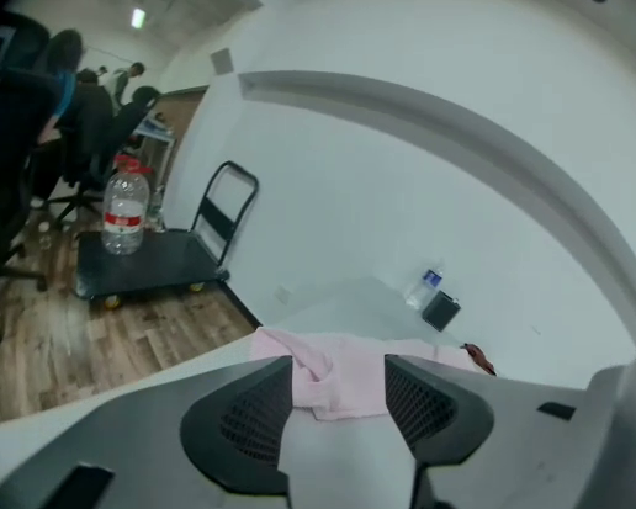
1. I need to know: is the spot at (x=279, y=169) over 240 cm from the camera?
Nope
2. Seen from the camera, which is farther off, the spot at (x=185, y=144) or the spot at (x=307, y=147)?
The spot at (x=185, y=144)
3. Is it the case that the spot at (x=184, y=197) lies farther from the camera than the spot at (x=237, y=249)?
Yep
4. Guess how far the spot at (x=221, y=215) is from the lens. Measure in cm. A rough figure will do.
117 cm
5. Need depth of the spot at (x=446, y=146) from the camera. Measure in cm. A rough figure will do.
60 cm
